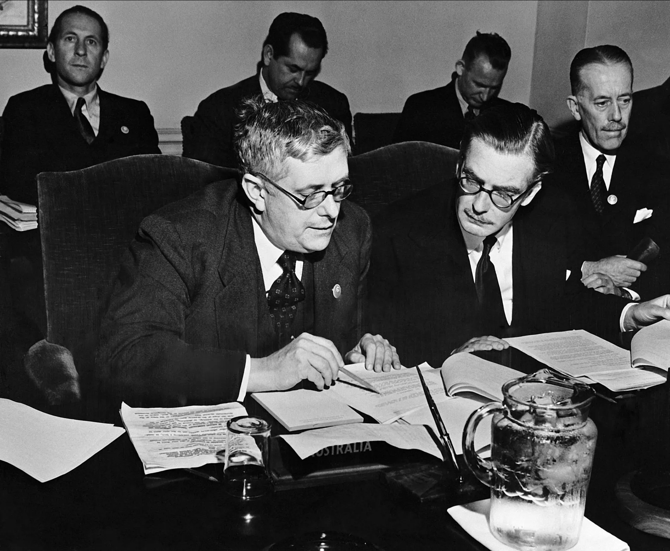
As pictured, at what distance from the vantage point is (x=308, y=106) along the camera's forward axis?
60.4 inches

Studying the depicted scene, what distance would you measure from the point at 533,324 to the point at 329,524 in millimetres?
1177

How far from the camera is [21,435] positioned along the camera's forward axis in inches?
40.4

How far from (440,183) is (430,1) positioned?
75 cm

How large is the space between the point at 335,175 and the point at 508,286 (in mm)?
694

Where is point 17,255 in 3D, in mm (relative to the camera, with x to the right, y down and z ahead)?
(-826, -51, 1962)

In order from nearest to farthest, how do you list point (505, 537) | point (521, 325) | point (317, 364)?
point (505, 537) → point (317, 364) → point (521, 325)

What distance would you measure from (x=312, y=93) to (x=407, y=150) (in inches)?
19.8

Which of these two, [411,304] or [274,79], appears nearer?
[411,304]

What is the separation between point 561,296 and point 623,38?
0.73 metres

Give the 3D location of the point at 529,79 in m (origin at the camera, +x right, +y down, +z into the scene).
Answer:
(0.60, -0.60, 2.32)

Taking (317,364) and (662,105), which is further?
(662,105)

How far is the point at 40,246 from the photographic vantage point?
1.64 m

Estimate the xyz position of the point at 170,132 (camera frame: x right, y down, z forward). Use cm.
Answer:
(-50, -43, 230)

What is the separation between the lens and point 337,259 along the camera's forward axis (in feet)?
5.79

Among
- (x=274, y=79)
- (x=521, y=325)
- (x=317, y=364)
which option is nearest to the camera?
(x=317, y=364)

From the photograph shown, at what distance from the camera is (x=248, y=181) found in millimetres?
1569

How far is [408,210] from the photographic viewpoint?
6.39ft

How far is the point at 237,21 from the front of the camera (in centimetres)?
230

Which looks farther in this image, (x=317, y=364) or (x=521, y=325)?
(x=521, y=325)

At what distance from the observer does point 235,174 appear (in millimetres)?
1783

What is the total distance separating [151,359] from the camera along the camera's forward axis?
4.69ft

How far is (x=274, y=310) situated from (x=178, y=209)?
0.33 metres
